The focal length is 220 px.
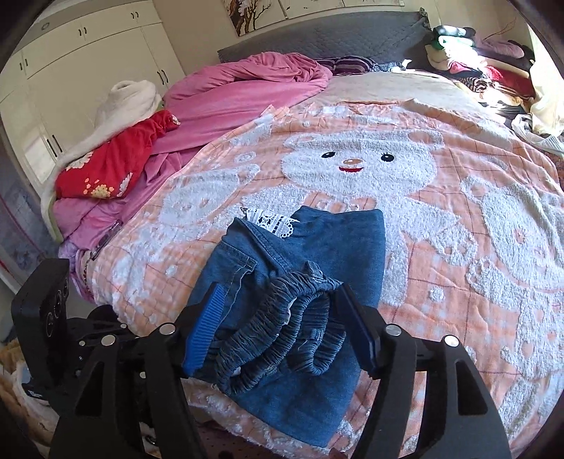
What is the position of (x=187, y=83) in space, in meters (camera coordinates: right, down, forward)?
(-0.364, -0.585, 0.644)

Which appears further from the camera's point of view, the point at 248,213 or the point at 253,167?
the point at 253,167

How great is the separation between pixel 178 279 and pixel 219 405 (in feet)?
0.62

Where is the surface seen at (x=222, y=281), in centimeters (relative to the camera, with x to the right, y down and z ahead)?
(-5.5, 4.7, 19.9)

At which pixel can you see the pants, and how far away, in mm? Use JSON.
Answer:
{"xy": [338, 247], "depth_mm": 213}

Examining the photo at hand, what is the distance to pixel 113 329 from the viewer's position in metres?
0.15

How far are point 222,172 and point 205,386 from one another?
422 millimetres

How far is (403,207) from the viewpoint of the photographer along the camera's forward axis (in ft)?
0.83

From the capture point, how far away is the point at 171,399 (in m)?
0.04

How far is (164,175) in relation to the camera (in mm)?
583

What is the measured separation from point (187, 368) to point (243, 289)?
0.12 m

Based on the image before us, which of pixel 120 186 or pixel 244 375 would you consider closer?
pixel 244 375

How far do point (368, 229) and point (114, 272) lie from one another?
478 mm

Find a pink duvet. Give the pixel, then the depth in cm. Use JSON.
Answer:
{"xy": [247, 92], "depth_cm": 70.4}

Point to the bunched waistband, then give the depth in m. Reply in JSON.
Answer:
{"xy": [282, 339], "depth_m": 0.140}

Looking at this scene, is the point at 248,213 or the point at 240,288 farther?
the point at 248,213

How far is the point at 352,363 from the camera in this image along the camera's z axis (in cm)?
14.1

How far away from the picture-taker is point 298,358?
0.14m

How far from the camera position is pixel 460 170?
25.8cm

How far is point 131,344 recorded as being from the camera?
6.8cm

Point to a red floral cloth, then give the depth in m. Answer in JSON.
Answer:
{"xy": [116, 159], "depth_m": 0.522}
